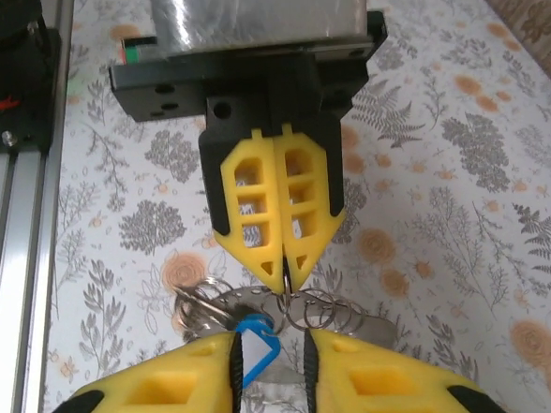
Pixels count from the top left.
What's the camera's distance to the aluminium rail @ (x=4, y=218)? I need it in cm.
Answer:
34.0 cm
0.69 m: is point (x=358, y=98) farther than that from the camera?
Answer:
No
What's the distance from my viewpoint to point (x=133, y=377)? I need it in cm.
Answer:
6.8 cm
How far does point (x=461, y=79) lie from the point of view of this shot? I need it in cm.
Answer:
54.8 cm
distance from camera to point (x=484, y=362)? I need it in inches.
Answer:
13.2 in
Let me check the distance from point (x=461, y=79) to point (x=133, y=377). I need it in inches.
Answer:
24.0 in
